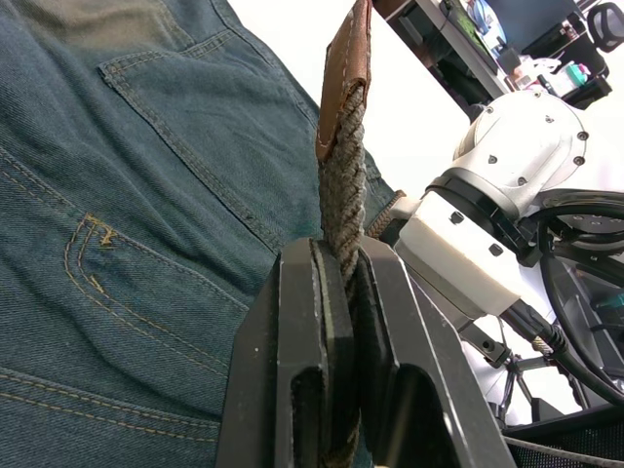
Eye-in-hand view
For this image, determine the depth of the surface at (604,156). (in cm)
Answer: 20cm
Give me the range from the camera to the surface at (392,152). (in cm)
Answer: 46cm
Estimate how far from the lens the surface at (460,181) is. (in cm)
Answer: 20cm
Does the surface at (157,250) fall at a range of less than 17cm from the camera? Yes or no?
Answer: No
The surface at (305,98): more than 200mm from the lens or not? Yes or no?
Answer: Yes
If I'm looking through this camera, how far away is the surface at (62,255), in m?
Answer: 0.19m
